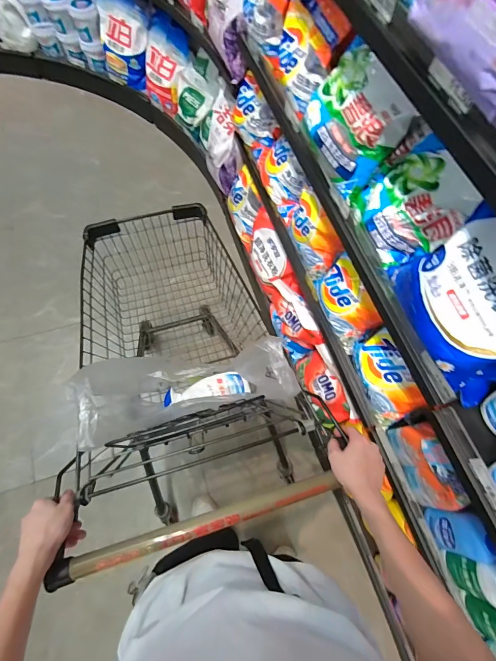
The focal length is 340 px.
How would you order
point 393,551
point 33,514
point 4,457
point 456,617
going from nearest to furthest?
point 456,617, point 393,551, point 33,514, point 4,457

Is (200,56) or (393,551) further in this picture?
(200,56)

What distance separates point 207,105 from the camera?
1630 mm

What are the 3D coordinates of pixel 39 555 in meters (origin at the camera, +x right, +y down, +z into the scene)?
(-0.253, 0.274, 0.413)

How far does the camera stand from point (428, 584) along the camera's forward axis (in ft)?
1.179

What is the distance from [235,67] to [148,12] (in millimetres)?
923

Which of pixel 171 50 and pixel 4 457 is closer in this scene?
pixel 4 457

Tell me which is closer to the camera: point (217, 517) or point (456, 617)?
point (456, 617)

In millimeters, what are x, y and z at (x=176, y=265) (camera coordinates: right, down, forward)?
(-235, -212, 1114)

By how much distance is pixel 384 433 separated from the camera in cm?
89.7

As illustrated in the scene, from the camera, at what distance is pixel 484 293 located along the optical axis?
510 mm

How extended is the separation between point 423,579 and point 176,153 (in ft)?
6.739

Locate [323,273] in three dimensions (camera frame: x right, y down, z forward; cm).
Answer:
(22.8, -17.1, 102.0)

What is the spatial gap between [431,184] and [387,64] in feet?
0.712

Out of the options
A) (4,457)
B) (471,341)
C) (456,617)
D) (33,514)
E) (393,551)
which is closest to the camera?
(456,617)

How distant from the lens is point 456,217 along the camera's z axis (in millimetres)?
592

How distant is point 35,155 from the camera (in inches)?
68.85

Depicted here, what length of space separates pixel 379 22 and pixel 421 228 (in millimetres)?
330

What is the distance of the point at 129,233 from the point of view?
93.2cm

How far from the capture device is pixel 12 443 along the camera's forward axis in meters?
1.397

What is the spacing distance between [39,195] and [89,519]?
1.555 meters

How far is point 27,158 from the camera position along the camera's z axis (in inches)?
68.69

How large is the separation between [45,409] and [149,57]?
1.826 m
